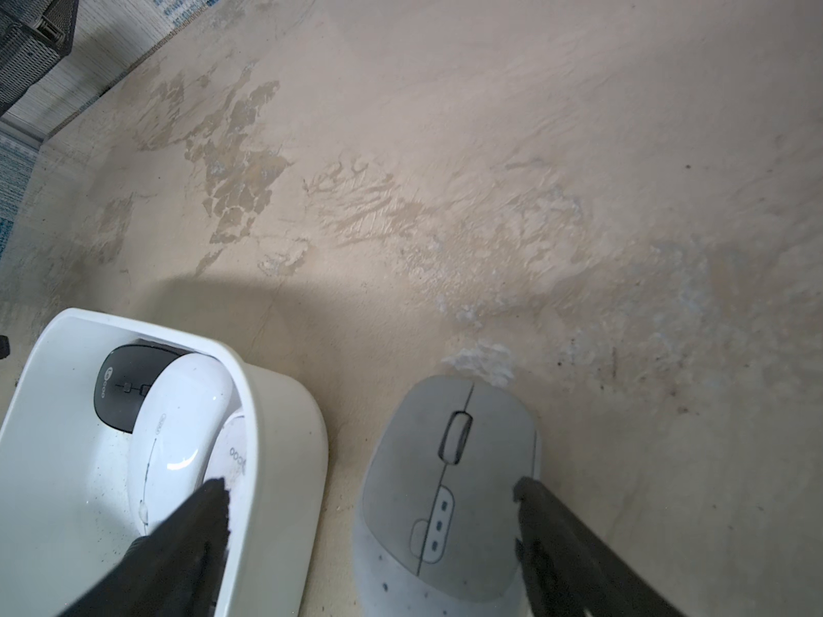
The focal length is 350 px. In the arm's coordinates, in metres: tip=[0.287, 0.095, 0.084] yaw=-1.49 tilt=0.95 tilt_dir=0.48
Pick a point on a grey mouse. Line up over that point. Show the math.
Grey mouse: at (450, 480)
Where the gripper would land: (420, 492)
Gap right in the picture ~ 0.009 m
Gap up in the picture ~ 0.004 m
Picture right, in the arm's axes = (cos(yaw), sin(yaw)) = (cos(-1.49), sin(-1.49)) = (0.081, -0.997)
Picture up, in the arm's axes = (-sin(yaw), cos(yaw)) = (0.997, 0.081)
Move = gap right * picture right + gap up * picture up = 0.009 * (0.081, -0.997) + 0.004 * (0.997, 0.081) = (0.005, -0.009) m
New position = tip + move = (0.287, 0.095) + (0.005, -0.009) = (0.292, 0.086) m
Distance to move = sqrt(0.005**2 + (-0.009)**2) = 0.010 m
Lined up before moving (within 0.02 m)? 0.010 < 0.02, so yes
